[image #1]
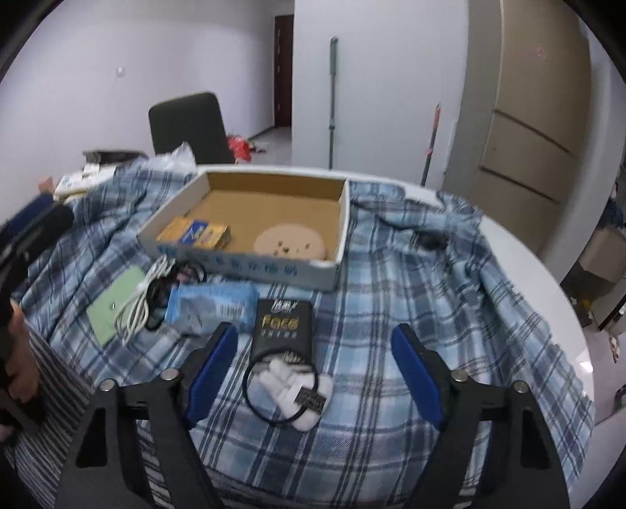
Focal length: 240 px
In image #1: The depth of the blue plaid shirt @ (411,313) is 224 mm.
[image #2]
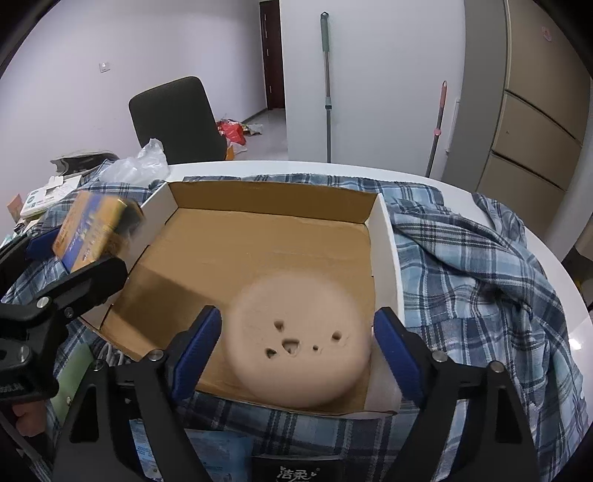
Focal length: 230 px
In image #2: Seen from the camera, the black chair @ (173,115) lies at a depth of 745 mm.
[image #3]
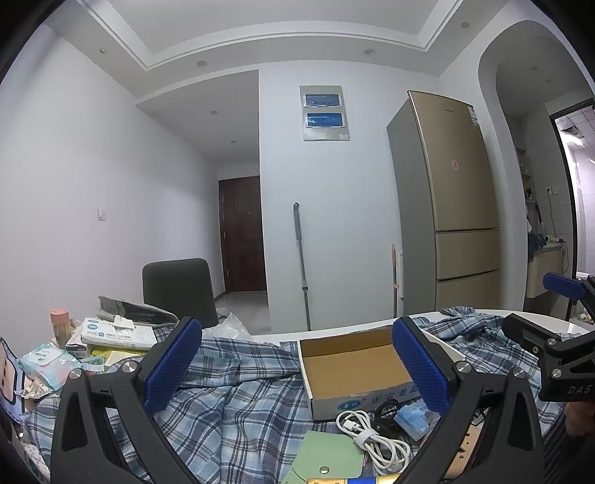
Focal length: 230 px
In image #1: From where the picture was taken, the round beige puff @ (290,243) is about 268 mm away.
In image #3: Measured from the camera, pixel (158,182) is 2138 mm away.
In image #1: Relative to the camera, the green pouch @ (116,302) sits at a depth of 205 mm.
